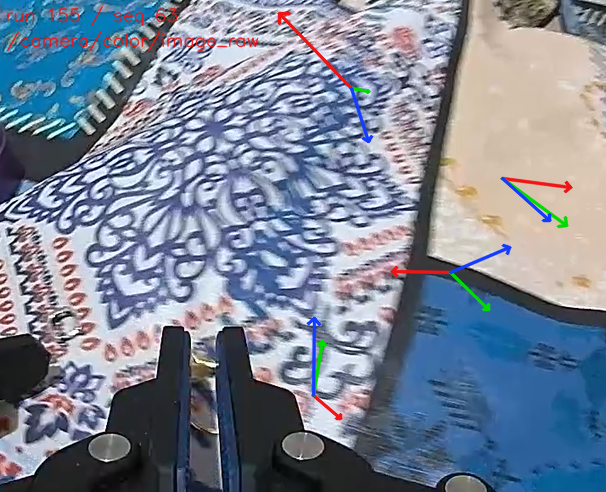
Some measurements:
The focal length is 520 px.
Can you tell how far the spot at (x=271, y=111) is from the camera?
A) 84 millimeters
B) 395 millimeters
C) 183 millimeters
C
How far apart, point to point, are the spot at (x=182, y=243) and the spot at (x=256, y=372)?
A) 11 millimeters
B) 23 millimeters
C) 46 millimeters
C
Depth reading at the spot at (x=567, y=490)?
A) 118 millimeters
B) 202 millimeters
A
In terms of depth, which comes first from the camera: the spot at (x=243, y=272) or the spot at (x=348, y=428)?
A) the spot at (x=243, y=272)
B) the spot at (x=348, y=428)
B
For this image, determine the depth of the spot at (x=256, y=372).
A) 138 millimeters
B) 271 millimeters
A
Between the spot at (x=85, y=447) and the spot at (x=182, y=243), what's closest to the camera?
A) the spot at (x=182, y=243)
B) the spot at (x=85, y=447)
B
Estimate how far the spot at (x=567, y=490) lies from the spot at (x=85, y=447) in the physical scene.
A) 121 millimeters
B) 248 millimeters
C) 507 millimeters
A
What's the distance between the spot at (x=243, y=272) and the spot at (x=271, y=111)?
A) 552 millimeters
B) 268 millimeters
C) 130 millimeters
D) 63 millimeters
D
